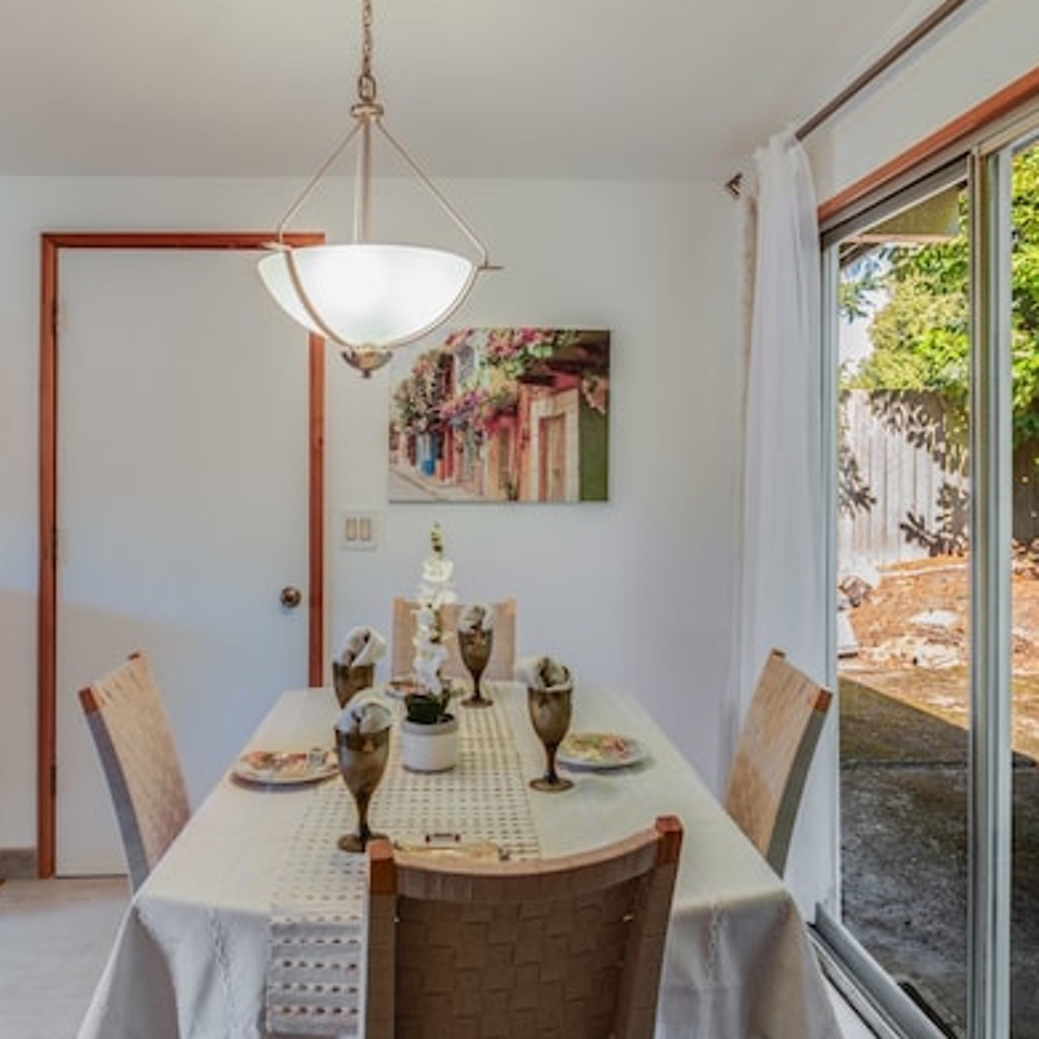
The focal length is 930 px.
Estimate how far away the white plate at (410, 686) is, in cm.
234.4
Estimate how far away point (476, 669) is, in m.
2.312
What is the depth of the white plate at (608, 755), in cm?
193.3
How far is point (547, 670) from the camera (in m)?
1.751
